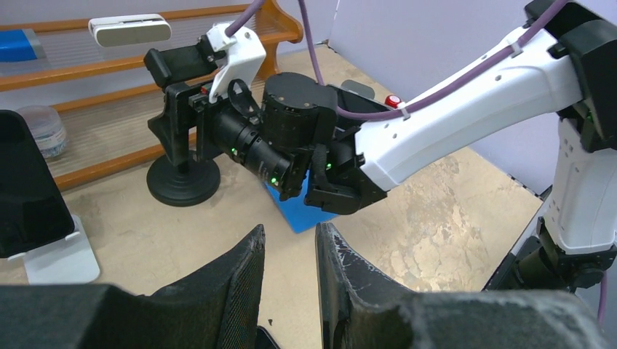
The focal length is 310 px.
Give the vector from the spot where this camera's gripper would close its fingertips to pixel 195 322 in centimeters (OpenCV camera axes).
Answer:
(-1.1, -0.2, -9.8)

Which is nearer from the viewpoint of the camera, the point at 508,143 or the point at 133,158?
the point at 133,158

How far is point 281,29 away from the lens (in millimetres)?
611

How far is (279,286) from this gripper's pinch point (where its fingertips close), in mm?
309

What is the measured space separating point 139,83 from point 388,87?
0.638 metres

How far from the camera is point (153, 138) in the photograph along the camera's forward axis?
21.72 inches

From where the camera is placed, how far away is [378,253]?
496 millimetres

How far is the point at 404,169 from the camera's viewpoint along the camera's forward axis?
0.303m

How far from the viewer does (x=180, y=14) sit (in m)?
0.555

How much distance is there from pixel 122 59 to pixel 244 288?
47.0 centimetres

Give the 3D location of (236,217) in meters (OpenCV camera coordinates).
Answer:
(-0.119, 0.061, 0.486)

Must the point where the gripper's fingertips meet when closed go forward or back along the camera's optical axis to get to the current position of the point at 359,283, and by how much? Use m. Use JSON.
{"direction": "back", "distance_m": 0.067}

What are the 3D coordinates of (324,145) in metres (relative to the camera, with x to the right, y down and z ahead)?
(0.011, -0.031, 0.303)

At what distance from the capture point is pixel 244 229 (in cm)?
47.5

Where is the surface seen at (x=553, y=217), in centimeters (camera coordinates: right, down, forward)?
(30.8, 5.2, 39.6)

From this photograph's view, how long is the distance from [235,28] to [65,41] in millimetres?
317

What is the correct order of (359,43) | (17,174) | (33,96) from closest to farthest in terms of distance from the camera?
1. (17,174)
2. (33,96)
3. (359,43)

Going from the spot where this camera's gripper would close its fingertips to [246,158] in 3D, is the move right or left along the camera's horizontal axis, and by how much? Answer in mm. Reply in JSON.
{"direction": "left", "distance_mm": 63}

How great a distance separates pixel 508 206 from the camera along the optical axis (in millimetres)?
635

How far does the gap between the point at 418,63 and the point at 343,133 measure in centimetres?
58.5

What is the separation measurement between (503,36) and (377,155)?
1.833 ft

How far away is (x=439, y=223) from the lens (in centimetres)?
56.6

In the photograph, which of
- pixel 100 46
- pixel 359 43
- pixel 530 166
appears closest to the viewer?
pixel 100 46

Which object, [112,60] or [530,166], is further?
[530,166]

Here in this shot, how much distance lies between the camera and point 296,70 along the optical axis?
820 mm

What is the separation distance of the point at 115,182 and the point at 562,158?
592 mm

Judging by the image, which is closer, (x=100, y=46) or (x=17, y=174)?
(x=17, y=174)
